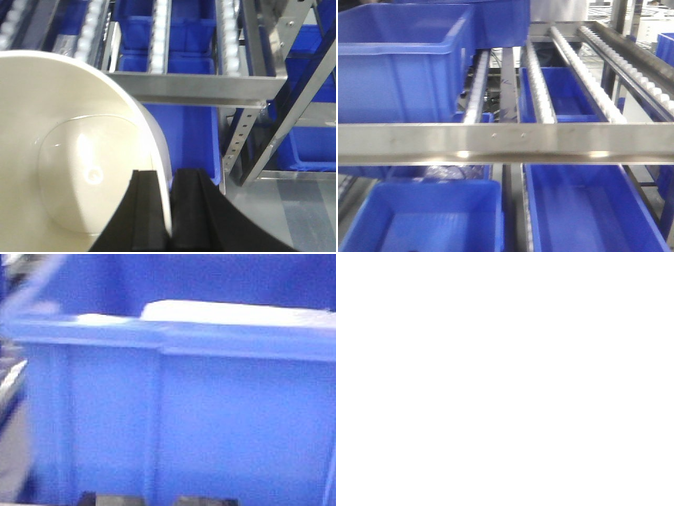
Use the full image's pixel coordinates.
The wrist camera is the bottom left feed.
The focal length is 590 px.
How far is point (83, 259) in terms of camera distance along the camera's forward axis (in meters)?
0.62

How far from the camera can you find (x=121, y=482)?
1.511ft

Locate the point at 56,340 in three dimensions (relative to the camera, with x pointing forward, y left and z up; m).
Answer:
(0.400, 0.076, 0.027)

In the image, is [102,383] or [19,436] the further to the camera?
[19,436]

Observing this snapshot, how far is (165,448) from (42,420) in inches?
3.78

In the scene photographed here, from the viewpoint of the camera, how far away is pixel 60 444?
1.456 feet

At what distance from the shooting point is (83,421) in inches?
17.24

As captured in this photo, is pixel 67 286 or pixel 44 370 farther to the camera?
pixel 67 286

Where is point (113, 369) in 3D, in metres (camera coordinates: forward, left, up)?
(0.416, 0.039, 0.008)

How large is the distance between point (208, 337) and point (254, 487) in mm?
136

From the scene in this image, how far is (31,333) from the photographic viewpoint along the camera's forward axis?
0.40 m

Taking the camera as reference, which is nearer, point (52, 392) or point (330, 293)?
point (52, 392)

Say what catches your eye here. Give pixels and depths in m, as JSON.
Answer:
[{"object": "blue crate", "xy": [250, 411], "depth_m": 0.428}]

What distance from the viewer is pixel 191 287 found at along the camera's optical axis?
858 millimetres

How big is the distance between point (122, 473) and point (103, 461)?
18 mm

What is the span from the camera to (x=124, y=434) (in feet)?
1.45

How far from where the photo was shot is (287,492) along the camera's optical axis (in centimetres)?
46.0

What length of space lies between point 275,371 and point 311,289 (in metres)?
0.47
